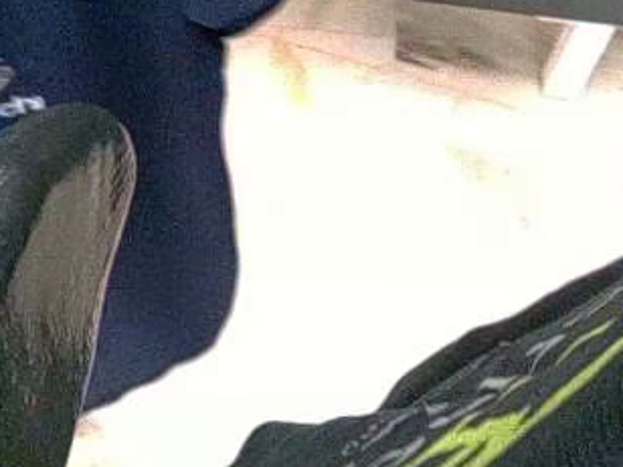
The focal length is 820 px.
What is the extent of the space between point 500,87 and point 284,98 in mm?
263

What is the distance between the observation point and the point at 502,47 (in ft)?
3.339

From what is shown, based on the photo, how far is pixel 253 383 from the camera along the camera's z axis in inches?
31.70

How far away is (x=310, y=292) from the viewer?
0.855 meters

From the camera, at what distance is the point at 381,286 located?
864 millimetres

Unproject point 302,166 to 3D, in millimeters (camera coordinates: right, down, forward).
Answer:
(-12, -76, 919)

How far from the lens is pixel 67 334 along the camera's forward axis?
0.076m

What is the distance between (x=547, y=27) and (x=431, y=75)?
0.567ft

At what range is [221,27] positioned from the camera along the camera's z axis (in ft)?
1.036

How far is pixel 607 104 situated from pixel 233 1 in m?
0.786

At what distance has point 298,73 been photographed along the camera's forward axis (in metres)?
0.977

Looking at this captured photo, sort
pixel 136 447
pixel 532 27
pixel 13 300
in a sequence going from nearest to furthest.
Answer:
1. pixel 13 300
2. pixel 136 447
3. pixel 532 27

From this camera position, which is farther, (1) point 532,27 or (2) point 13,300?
(1) point 532,27

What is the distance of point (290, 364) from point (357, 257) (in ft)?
0.450

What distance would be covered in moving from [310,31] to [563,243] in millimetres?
392

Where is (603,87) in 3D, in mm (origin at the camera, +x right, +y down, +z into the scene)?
(353, -178, 1000)

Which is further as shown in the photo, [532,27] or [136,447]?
[532,27]

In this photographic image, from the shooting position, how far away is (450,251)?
888mm

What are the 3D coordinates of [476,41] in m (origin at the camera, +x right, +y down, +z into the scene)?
(0.206, -0.242, 1.020)

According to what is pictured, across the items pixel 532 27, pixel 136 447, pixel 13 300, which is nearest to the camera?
pixel 13 300

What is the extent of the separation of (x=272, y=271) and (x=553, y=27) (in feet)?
1.616

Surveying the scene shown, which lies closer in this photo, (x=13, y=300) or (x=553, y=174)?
(x=13, y=300)

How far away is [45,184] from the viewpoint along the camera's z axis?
2.83 inches
